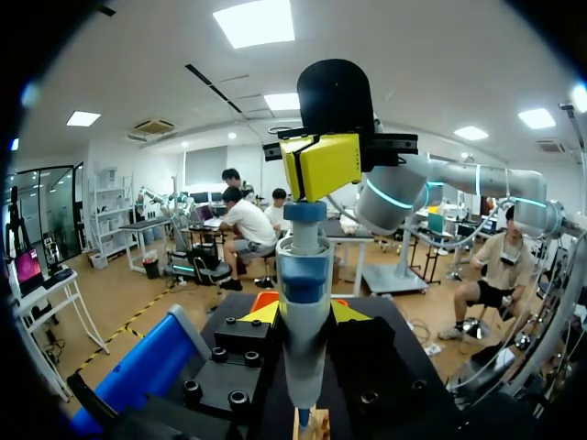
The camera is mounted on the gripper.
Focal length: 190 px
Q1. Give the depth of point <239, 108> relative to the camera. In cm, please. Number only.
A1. 279.0

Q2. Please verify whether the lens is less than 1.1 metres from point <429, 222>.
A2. no

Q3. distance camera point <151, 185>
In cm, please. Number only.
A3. 411.8

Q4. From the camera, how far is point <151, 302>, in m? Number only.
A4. 1.647

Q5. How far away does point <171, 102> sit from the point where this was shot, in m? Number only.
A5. 1.957

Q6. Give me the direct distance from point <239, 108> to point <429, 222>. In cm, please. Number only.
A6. 352.0

